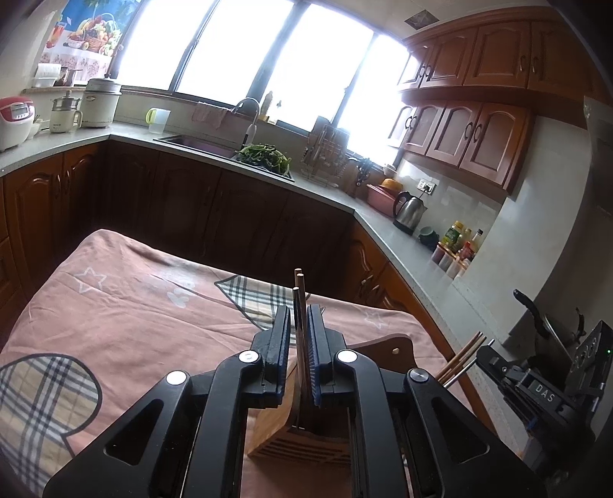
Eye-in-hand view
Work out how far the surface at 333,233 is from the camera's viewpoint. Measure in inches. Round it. Close to 50 in.
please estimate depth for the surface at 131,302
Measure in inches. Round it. 11 in.
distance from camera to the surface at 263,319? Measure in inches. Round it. I'd say 15 in.
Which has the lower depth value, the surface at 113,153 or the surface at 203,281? It's the surface at 203,281.
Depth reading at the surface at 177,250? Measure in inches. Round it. About 49 in.
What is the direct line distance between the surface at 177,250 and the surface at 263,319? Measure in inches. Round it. roughly 42 in
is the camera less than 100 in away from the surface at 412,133 Yes.
